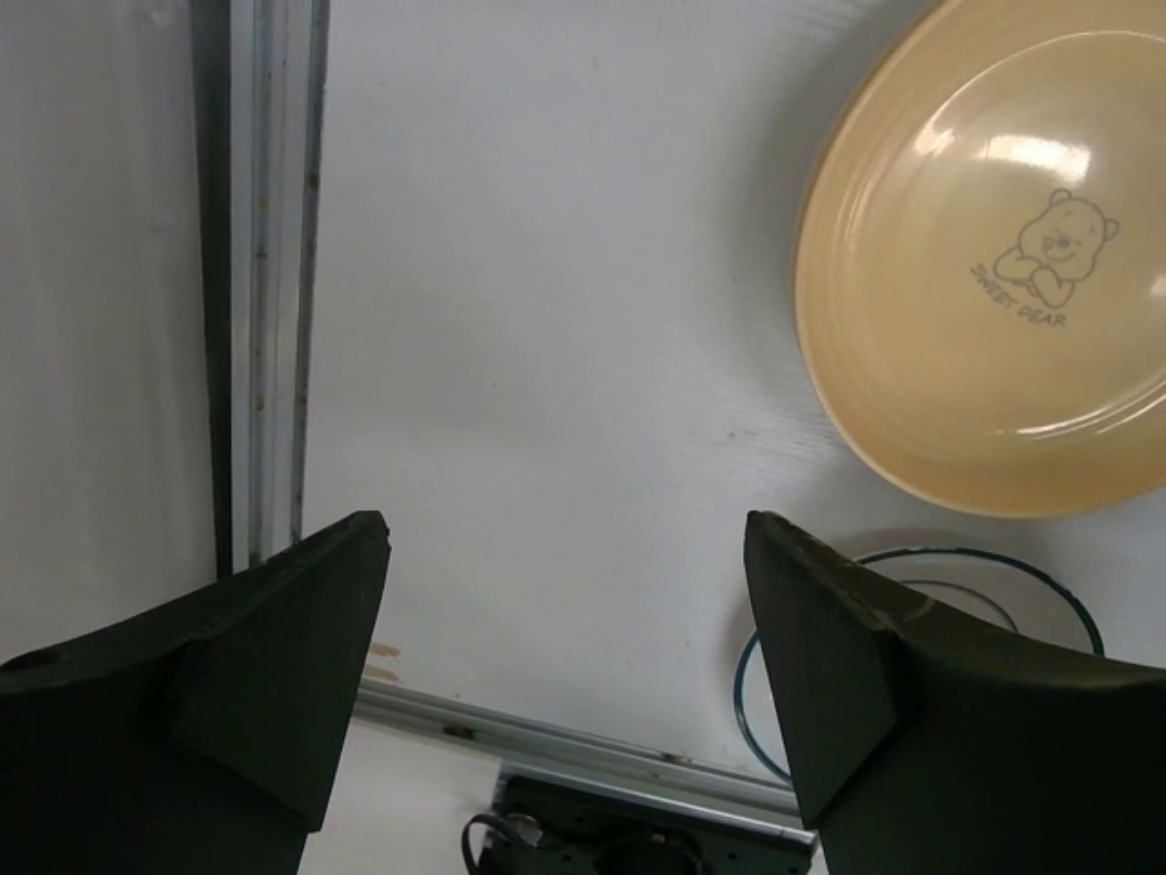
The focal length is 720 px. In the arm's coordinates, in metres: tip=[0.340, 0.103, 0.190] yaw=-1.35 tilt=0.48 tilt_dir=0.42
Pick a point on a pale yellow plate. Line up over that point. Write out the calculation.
Pale yellow plate: pixel (981, 268)
Where the gripper would land: (614, 326)
Error right in the image ≈ 0.139 m
Error up in the image ≈ 0.028 m
Image right, in the arm's axes = (cos(yaw), sin(yaw)) = (cos(-1.35), sin(-1.35)) = (0.219, -0.976)
Image up, in the arm's axes = (-sin(yaw), cos(yaw)) = (0.976, 0.219)
Move = error right × image right + error up × image up = 0.139 × (0.219, -0.976) + 0.028 × (0.976, 0.219) = (0.058, -0.130) m
Goal = tip + move = (0.340, 0.103) + (0.058, -0.130) = (0.398, -0.027) m
Length of the move = √(0.058² + (-0.130)²) = 0.142 m
Lined up before the move (within 0.02 m)? 0.142 ≥ 0.02, so no
